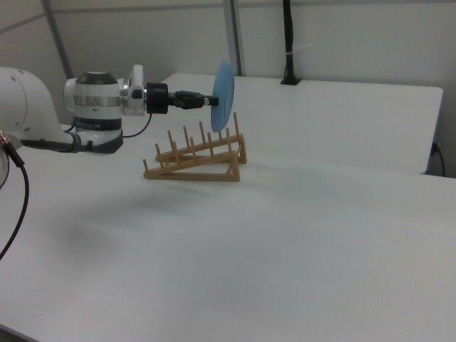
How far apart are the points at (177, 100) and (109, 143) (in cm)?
19.7
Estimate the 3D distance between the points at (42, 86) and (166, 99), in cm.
34.1
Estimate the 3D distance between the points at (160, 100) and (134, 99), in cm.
6.3
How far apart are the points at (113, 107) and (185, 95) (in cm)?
19.3
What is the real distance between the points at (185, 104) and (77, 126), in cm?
25.0
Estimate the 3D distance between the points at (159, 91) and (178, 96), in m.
0.046
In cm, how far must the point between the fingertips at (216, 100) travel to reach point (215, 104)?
1.3
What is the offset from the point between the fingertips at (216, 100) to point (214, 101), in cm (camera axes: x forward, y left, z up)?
-1.7, 0.7, -0.5
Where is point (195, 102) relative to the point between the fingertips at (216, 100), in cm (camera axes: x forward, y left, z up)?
0.1, 5.4, -0.4
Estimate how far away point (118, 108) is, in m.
0.963
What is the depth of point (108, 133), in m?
0.940
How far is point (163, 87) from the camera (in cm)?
104.2
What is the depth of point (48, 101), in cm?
75.4
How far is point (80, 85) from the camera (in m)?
0.914
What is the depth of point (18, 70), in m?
0.717
